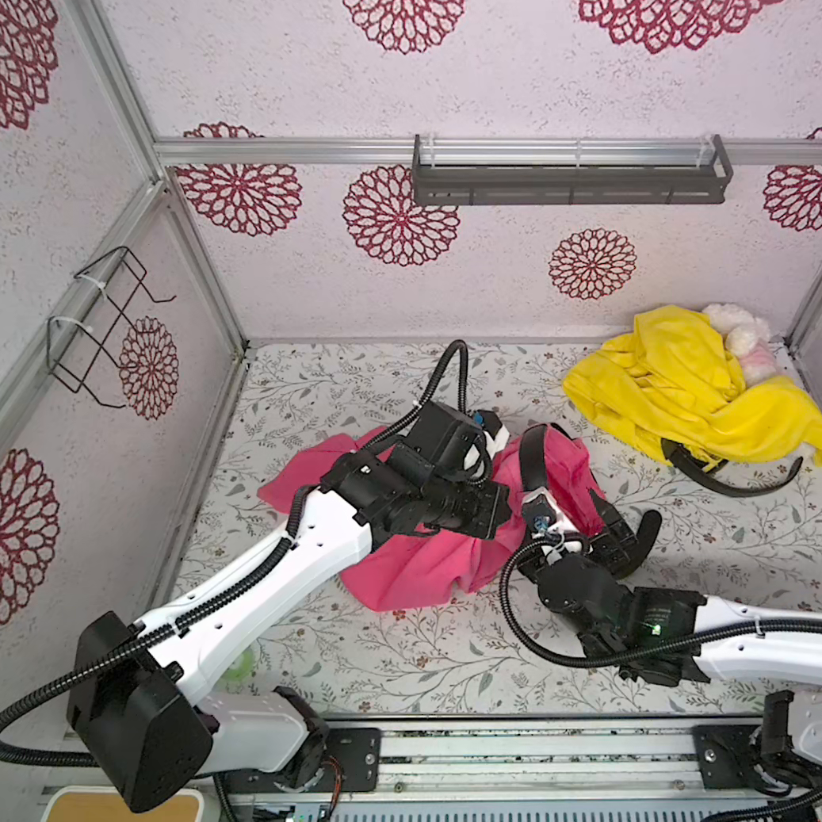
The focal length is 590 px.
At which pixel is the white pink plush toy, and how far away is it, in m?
(745, 335), 1.026 m
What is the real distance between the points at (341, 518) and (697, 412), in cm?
68.4
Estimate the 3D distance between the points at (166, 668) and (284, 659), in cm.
47.5
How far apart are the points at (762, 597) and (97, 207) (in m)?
1.128
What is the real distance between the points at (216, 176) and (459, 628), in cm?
83.1
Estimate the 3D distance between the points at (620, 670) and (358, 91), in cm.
85.3
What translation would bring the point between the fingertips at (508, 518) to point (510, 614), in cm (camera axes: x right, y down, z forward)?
-0.2, 7.4, -13.6
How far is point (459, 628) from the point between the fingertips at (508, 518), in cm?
22.0
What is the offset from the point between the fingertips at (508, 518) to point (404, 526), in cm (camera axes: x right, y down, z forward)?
-10.4, -3.4, -20.4
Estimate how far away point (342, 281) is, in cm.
115.3
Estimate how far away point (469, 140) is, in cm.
93.2
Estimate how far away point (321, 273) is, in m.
1.142
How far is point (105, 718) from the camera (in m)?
0.430
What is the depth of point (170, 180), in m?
0.965
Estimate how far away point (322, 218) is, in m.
1.054
